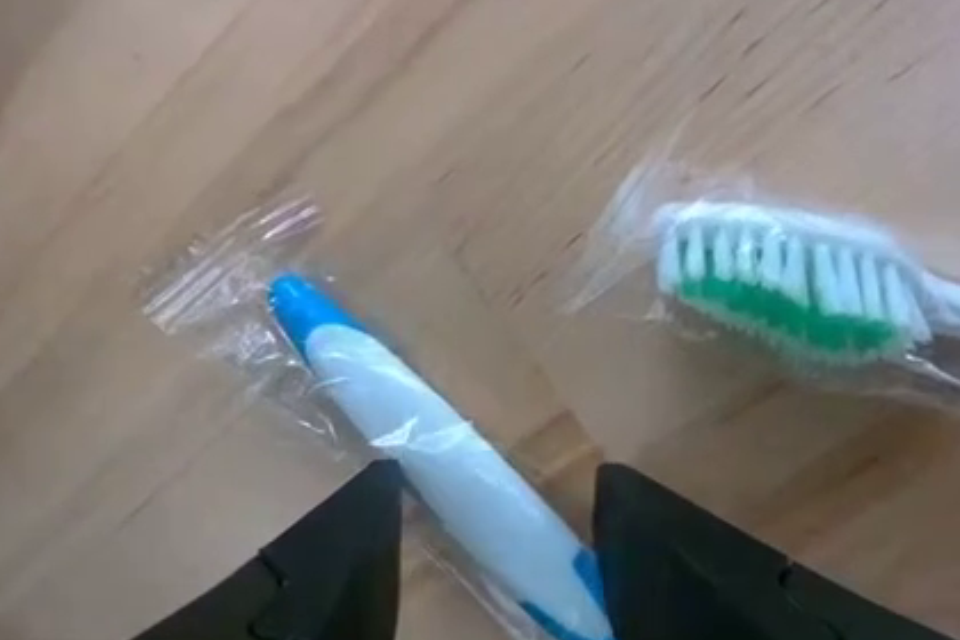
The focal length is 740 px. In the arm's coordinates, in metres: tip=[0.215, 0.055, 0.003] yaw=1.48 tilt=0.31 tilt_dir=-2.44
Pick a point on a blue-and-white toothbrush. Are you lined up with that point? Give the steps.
Blue-and-white toothbrush: pixel (421, 451)
Where the gripper would land: (494, 503)
Offset right in the image ≈ -0.010 m
Offset up in the image ≈ 0.008 m
Image right, in the arm's axes = (cos(yaw), sin(yaw)) = (cos(1.48), sin(1.48)) = (0.091, 0.996)
Image up, in the arm's axes = (-sin(yaw), cos(yaw)) = (-0.996, 0.091)
Move = offset right × image right + offset up × image up = -0.010 × (0.091, 0.996) + 0.008 × (-0.996, 0.091) = (-0.009, -0.009) m
Target = tip + move = (0.215, 0.055) + (-0.009, -0.009) = (0.206, 0.046) m
Distance to move = √((-0.009)² + (-0.009)²) = 0.013 m
Lined up (within 0.02 m)? 0.013 < 0.02, so yes
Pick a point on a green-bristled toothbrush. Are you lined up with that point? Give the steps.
Green-bristled toothbrush: pixel (812, 296)
Where the gripper would land: (494, 503)
Offset right in the image ≈ 0.039 m
Offset up in the image ≈ 0.031 m
Image right, in the arm's axes = (cos(yaw), sin(yaw)) = (cos(1.48), sin(1.48)) = (0.091, 0.996)
Image up, in the arm's axes = (-sin(yaw), cos(yaw)) = (-0.996, 0.091)
Move = offset right × image right + offset up × image up = 0.039 × (0.091, 0.996) + 0.031 × (-0.996, 0.091) = (-0.027, 0.042) m
Target = tip + move = (0.215, 0.055) + (-0.027, 0.042) = (0.188, 0.097) m
Distance to move = √((-0.027)² + 0.042²) = 0.050 m
Lined up (within 0.02 m)? 0.050 ≥ 0.02, so no
